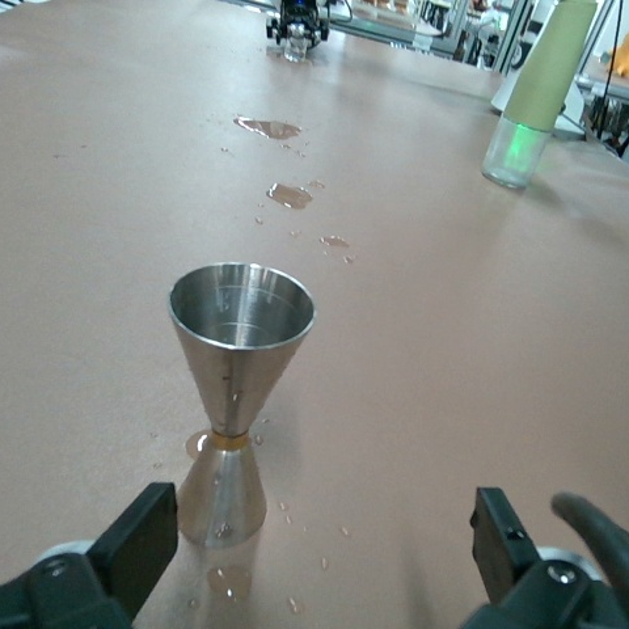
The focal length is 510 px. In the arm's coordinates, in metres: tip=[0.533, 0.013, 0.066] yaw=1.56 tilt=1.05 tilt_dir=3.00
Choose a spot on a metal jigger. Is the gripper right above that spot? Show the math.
Metal jigger: pixel (241, 317)
Where the gripper would land: (295, 614)
Error right in the picture: about -0.039 m
Error up in the picture: about 0.056 m
Picture right, in the arm's axes = (cos(yaw), sin(yaw)) = (cos(1.56), sin(1.56)) = (0.011, 1.000)
Picture up, in the arm's axes = (-sin(yaw), cos(yaw)) = (-1.000, 0.011)
Move = error right * picture right + error up * picture up = -0.039 * (0.011, 1.000) + 0.056 * (-1.000, 0.011) = (-0.056, -0.038) m
Goal = tip + move = (0.533, 0.013) + (-0.056, -0.038) = (0.477, -0.025) m
Distance to move = sqrt((-0.056)^2 + (-0.038)^2) = 0.068 m
Lined up (within 0.02 m)? 0.068 >= 0.02, so no
